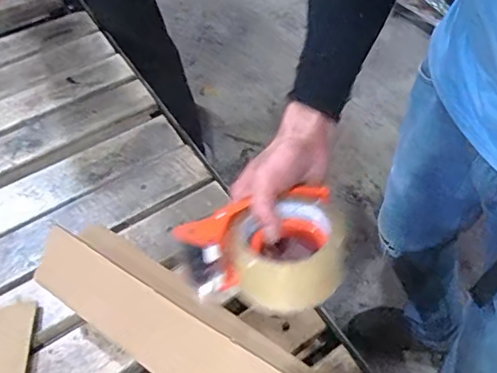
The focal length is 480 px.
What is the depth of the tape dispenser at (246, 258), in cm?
45.5
